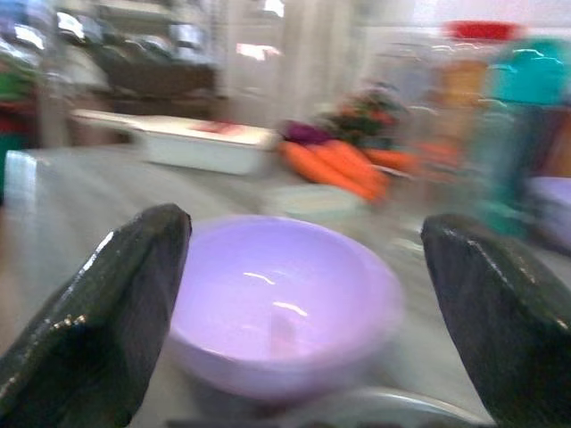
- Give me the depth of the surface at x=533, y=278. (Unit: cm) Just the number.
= 6.3
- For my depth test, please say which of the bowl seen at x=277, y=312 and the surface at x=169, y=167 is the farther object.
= surface at x=169, y=167
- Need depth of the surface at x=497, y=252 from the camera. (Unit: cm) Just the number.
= 7.0
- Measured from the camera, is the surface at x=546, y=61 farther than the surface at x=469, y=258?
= Yes.
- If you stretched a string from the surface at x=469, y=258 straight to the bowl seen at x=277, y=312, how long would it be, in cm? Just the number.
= 18.3
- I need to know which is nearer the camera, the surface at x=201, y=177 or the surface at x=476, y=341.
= surface at x=476, y=341
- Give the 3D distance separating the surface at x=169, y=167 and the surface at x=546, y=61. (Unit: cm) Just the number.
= 49.9
